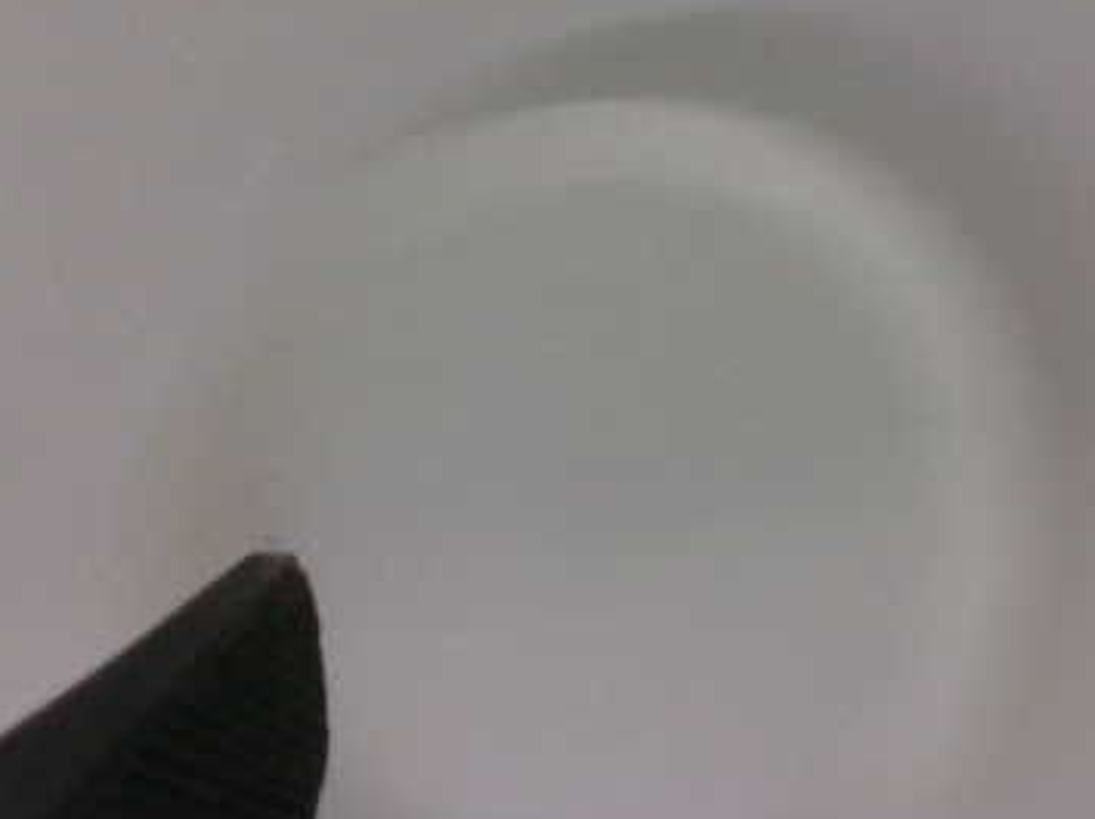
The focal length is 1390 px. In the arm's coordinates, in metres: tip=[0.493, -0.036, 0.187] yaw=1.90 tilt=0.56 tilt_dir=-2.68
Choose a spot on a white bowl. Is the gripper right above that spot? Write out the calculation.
White bowl: pixel (638, 452)
Going straight down, the gripper lands at: (764, 626)
Gap right in the image ~ -0.028 m
Gap up in the image ~ 0.037 m
Image right, in the arm's axes = (cos(yaw), sin(yaw)) = (cos(1.90), sin(1.90)) = (-0.323, 0.946)
Image up, in the arm's axes = (-sin(yaw), cos(yaw)) = (-0.946, -0.323)
Move = gap right * image right + gap up * image up = -0.028 * (-0.323, 0.946) + 0.037 * (-0.946, -0.323) = (-0.026, -0.038) m
Target = tip + move = (0.493, -0.036) + (-0.026, -0.038) = (0.467, -0.074) m
Length of the move = sqrt((-0.026)**2 + (-0.038)**2) = 0.046 m
Lined up (within 0.02 m)? 0.046 >= 0.02, so no
